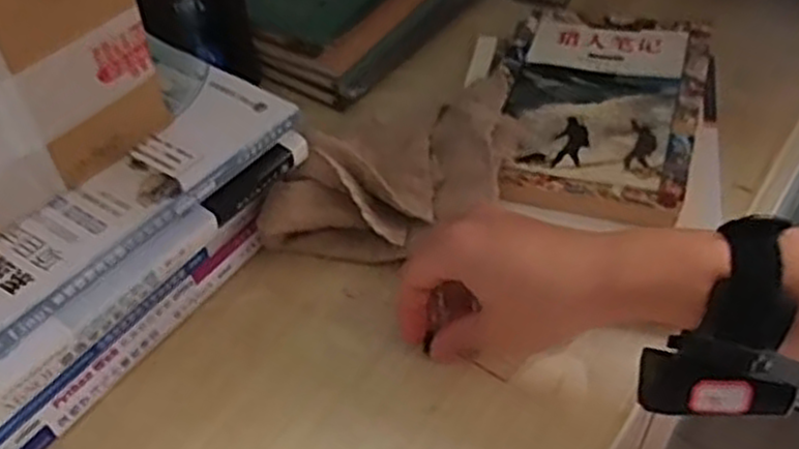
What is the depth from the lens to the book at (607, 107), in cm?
56.5
